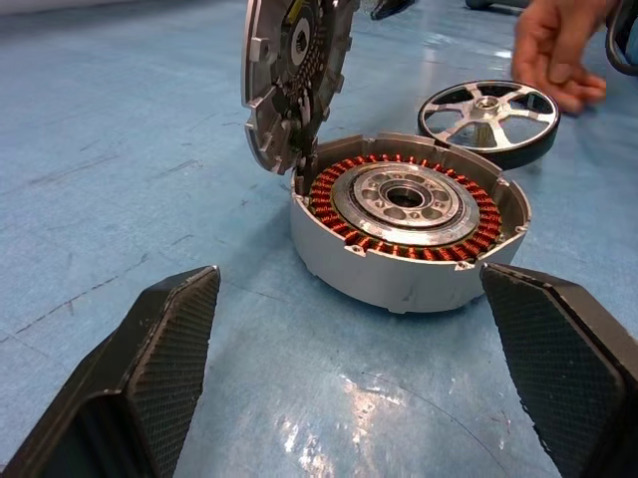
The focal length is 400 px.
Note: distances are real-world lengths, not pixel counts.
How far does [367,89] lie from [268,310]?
0.269m

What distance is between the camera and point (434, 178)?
17.3 centimetres

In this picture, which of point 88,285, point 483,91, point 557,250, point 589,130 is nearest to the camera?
point 88,285

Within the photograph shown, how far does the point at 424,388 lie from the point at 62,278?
13.7 cm

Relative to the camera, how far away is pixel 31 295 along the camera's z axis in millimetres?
143

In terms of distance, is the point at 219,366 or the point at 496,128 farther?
the point at 496,128

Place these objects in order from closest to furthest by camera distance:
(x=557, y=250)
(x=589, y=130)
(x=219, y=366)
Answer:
(x=219, y=366)
(x=557, y=250)
(x=589, y=130)

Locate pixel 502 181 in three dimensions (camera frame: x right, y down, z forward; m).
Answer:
(0.080, -0.027, 0.169)

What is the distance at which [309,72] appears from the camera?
15.5 cm

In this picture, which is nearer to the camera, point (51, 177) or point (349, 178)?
point (349, 178)

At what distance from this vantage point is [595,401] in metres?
0.063

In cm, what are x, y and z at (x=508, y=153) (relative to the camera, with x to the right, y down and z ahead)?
(10.7, -5.1, 21.9)

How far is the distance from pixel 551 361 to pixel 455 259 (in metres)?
0.066

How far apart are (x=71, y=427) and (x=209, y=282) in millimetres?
44

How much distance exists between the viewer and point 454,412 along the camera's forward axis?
119 mm

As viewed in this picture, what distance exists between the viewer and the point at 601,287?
0.168 meters

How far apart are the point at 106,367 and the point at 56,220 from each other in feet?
0.479

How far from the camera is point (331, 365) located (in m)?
0.129

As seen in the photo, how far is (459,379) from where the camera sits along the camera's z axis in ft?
0.420

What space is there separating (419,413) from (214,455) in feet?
0.196

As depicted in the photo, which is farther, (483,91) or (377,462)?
(483,91)

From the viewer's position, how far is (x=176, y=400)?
75 mm

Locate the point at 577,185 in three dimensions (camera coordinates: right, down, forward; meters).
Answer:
(0.158, -0.036, 0.237)
